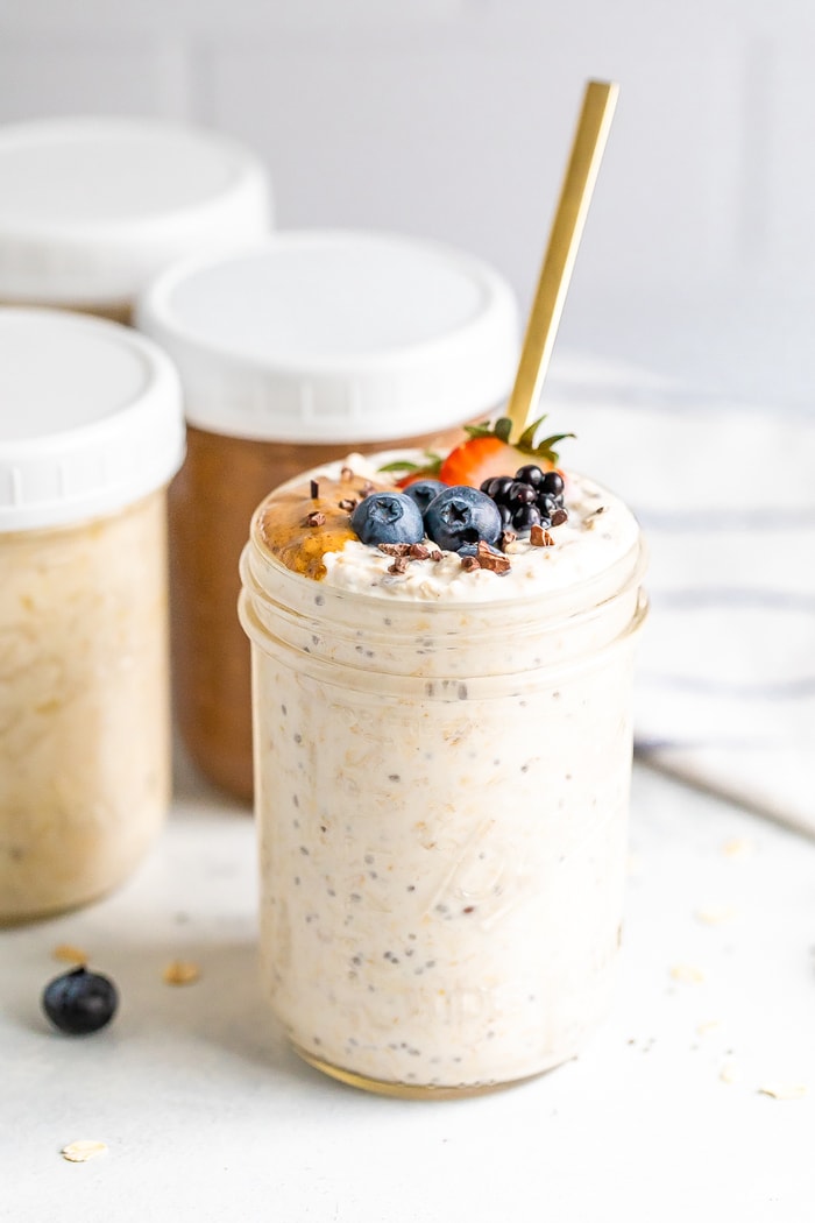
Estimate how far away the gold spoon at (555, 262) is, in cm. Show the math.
Edges: (604, 82), (514, 445)
Physical size parallel to the image plane ≈ 7.8 cm
Size in the image = √((604 - 514)² + (445 - 82)²) = 374 px
Focal length ≈ 2880 px
Distance = focal length × physical size / size in the image = 2880 × 7.8 / 374 = 60.1 cm
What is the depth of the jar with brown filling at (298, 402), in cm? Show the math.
Edges: (501, 276), (190, 762)
Physical size parallel to the image plane ≈ 13.7 cm
Size in the image = √((501 - 190)² + (762 - 276)²) = 577 px
Distance = focal length × physical size / size in the image = 2880 × 13.7 / 577 = 68.4 cm
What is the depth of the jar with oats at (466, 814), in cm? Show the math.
Edges: (400, 455), (400, 1095)
Physical size parallel to the image plane ≈ 12.8 cm
Size in the image = 1095 - 455 = 640 px
Distance = focal length × physical size / size in the image = 2880 × 12.8 / 640 = 57.6 cm
